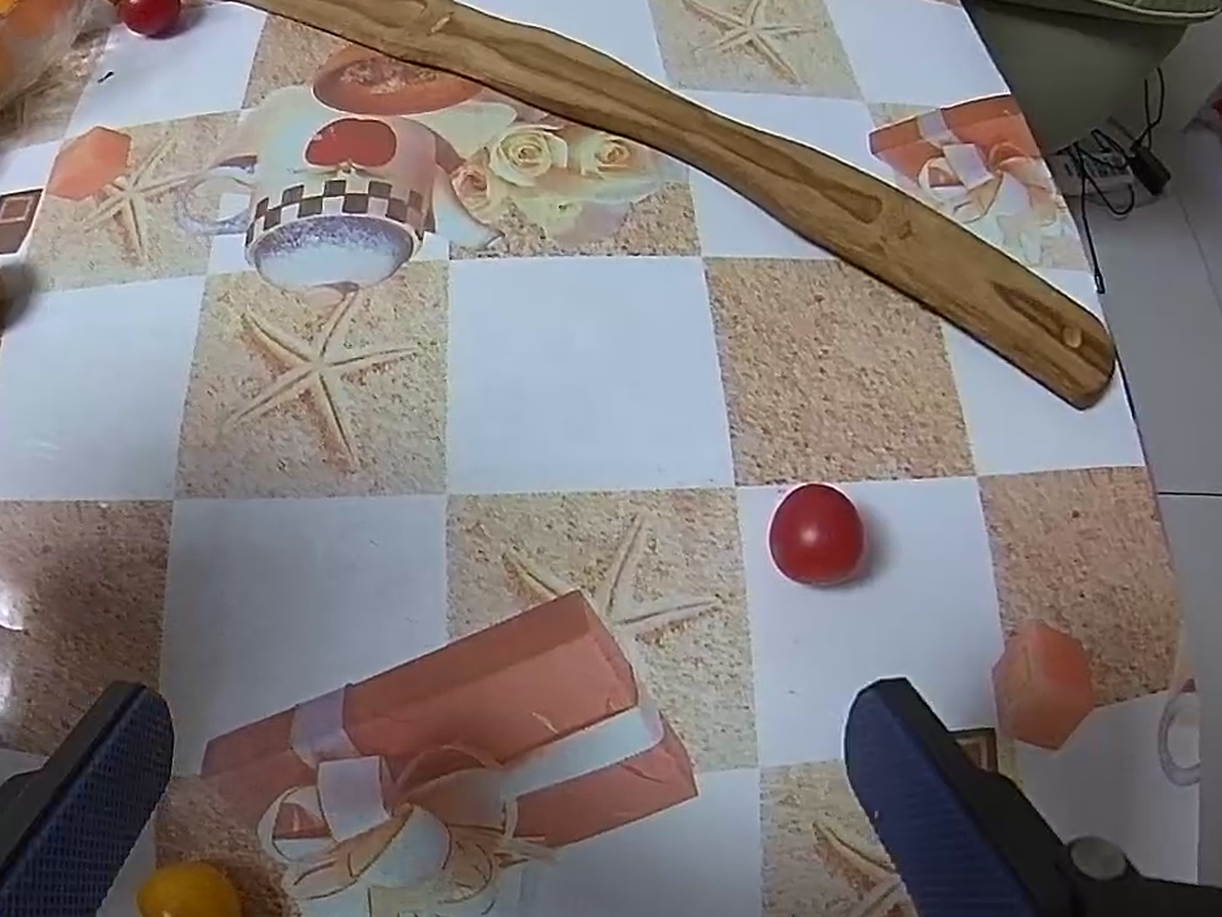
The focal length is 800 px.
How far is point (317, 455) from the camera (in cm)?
18.4
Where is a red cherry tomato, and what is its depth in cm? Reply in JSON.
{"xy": [819, 537], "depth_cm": 15.9}
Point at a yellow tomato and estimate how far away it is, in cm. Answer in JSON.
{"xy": [187, 903], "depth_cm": 13.5}
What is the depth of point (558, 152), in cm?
21.4
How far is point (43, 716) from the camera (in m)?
0.162
